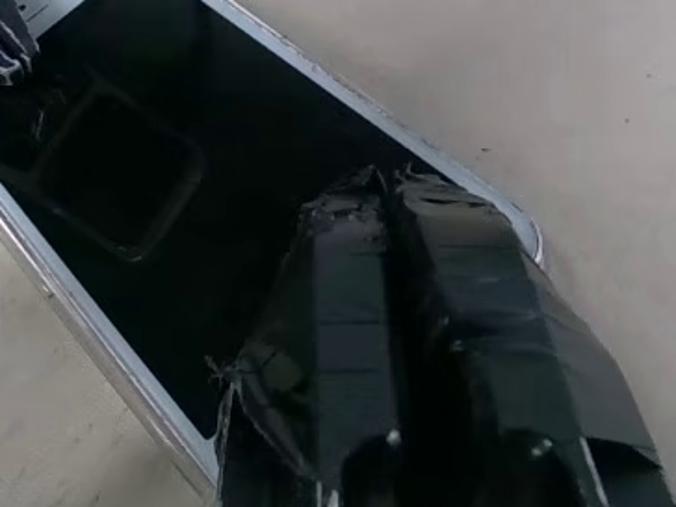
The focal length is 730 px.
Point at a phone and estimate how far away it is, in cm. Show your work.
Pixel: (147, 168)
Opposite edges: (50, 295), (334, 79)
Size in the image = √((334 - 50)² + (295 - 79)²) = 357 px
True size ≈ 6.0 cm
Depth = focal length · true size / size in the image = 730 · 6.0 / 357 = 12.3 cm
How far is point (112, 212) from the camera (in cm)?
12.2
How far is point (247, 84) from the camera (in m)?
0.13
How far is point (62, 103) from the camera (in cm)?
13.4
